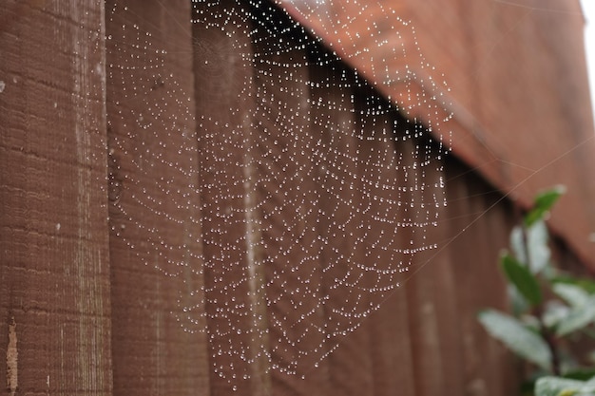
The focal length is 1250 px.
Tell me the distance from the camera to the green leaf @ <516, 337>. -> 1.166 metres.
